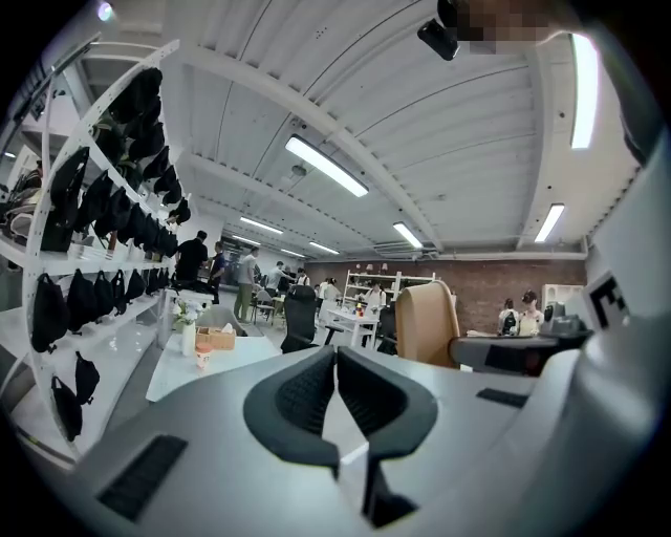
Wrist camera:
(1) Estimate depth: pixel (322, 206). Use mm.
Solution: around 3466 mm
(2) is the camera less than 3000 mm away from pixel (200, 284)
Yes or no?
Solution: yes
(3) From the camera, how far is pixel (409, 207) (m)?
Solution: around 2.522 m
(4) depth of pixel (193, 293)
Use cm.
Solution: around 164.0 cm
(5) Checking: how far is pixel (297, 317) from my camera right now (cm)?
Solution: around 179.6 cm
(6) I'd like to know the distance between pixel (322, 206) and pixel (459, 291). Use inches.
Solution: around 162.7 in
